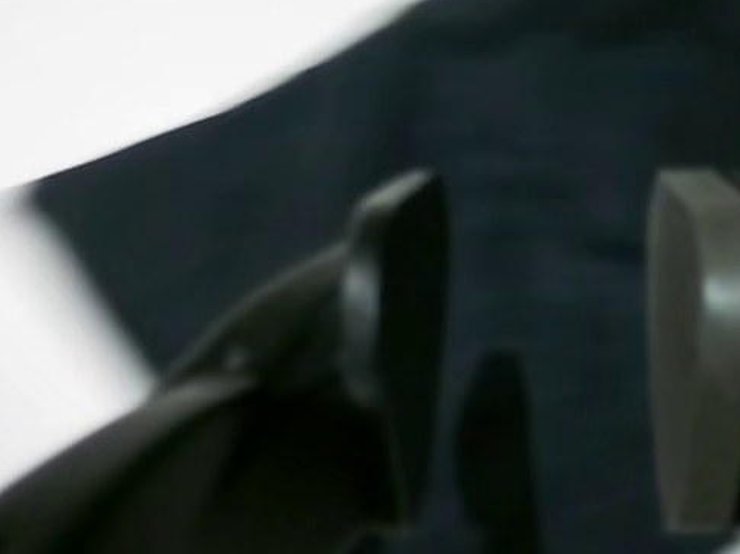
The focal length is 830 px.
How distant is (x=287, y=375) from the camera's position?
3.43 inches

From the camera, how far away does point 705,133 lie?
27.2 centimetres

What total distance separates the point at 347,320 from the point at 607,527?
0.20 metres

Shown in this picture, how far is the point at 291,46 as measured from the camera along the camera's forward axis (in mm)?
277

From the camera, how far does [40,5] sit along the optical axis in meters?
0.28

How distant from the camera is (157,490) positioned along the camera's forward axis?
0.230 ft

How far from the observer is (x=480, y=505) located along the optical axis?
0.26 meters

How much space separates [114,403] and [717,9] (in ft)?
0.78

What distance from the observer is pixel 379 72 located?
267 millimetres

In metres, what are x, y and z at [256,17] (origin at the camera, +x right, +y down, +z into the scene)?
(-0.033, -0.081, 0.278)

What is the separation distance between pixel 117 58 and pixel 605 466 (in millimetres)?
195

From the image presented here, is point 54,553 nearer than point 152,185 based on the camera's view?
Yes

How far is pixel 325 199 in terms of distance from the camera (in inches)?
10.32

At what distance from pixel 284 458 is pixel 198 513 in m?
0.01

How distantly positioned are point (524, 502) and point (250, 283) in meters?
0.11

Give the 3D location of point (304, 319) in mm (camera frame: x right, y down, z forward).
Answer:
(-6, 4, 93)

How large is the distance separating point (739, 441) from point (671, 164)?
0.20 metres

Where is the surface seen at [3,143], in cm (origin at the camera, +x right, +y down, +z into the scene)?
(-10.0, -3.8, 27.0)

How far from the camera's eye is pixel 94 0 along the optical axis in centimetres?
27.6
